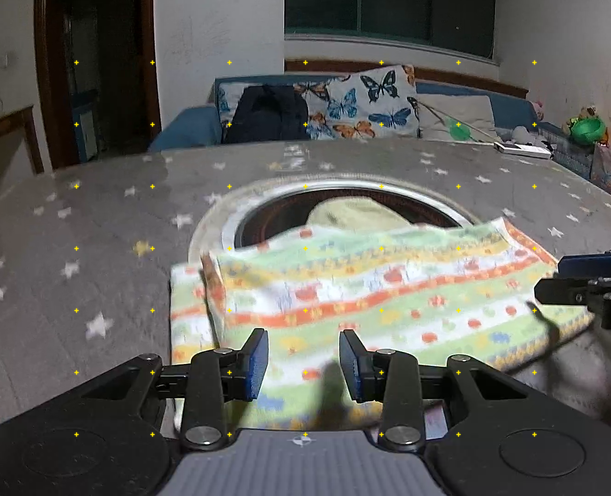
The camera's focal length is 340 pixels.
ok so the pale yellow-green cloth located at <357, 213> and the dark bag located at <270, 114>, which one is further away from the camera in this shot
The dark bag

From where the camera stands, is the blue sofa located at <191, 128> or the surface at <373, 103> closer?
The blue sofa located at <191, 128>

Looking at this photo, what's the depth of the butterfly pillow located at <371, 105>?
177.8 cm

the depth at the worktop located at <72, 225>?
33.8 cm

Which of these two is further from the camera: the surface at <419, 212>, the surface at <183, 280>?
The surface at <419, 212>

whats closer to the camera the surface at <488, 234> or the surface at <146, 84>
The surface at <488, 234>

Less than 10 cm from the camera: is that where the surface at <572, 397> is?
No

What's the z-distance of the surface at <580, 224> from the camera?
36.3 cm

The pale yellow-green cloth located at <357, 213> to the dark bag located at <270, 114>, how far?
117.4 cm

